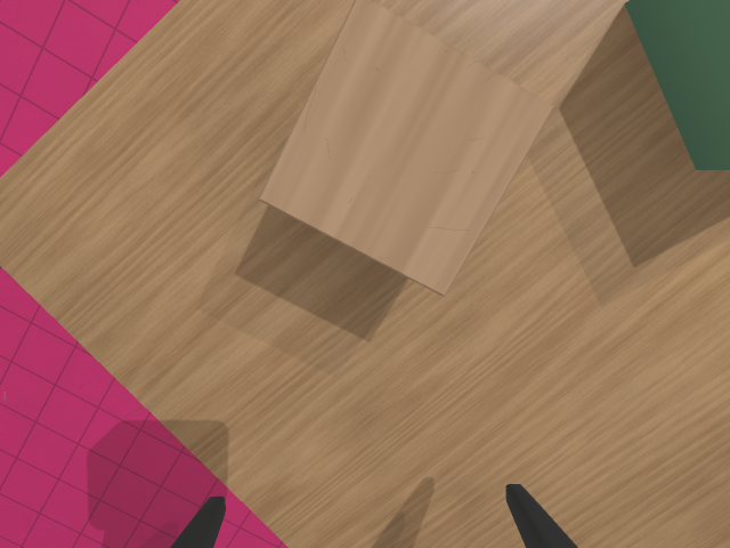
(1) Which one's nearer, the surface at (x=672, y=195) or the block at (x=404, y=147)? Reply in plain English.
Solution: Measured from the camera, the closer of the surface at (x=672, y=195) and the block at (x=404, y=147) is the block at (x=404, y=147).
(2) Any idea how far the surface at (x=138, y=491) is from the block at (x=404, y=147) in mm? Reply in plain English.
Solution: Taking depth into account, the surface at (x=138, y=491) and the block at (x=404, y=147) are 144mm apart.
(3) So how far away from us is the surface at (x=191, y=330) in this picture in mm? Reply in plain English.
Solution: The estimated depth of the surface at (x=191, y=330) from the camera is 158mm.
(4) Calculate the distance from the surface at (x=130, y=404) to the surface at (x=672, y=195). Answer in mm. Reply in plain English.
Solution: The 3D distance between the surface at (x=130, y=404) and the surface at (x=672, y=195) comes to 178mm.
(5) Camera distance of the surface at (x=30, y=517) in mm? Reply in plain English.
Solution: The distance from the camera to the surface at (x=30, y=517) is 171mm.
(6) Judging from the image, how far is the surface at (x=191, y=330) from the surface at (x=147, y=230) in mm? Reply in plain English.
Solution: The Euclidean distance from the surface at (x=191, y=330) to the surface at (x=147, y=230) measures 33mm.
(7) How far do you reckon the surface at (x=30, y=517) is from the surface at (x=489, y=372) in mm? Reply in plain English.
Solution: The distance of the surface at (x=30, y=517) from the surface at (x=489, y=372) is about 159mm.
